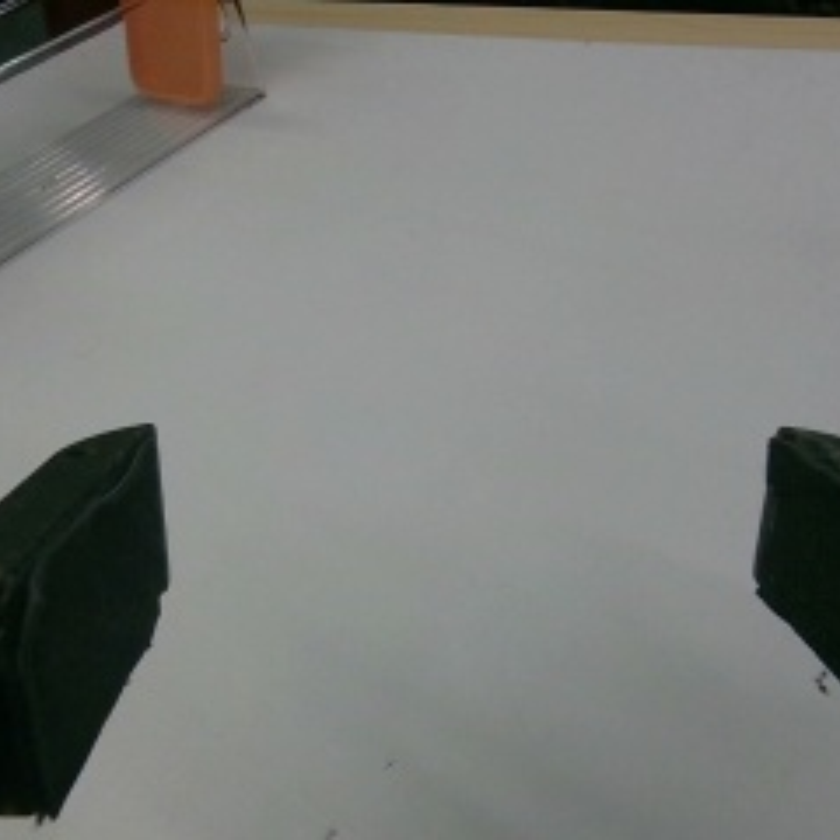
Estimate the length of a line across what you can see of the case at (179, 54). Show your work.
Physical size ~ 5.3 cm
Opposite edges: (127, 54), (222, 54)
Apparent size = 222 - 127 = 95 px
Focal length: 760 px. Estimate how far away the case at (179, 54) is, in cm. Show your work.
Depth = focal length * physical size / apparent size = 760 * 5.3 / 95 = 42.4 cm
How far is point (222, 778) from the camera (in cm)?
16.7
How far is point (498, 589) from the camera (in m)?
0.19
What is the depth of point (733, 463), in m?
0.20
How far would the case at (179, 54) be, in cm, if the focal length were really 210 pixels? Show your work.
Depth = focal length * physical size / apparent size = 210 * 5.3 / 95 = 11.7 cm
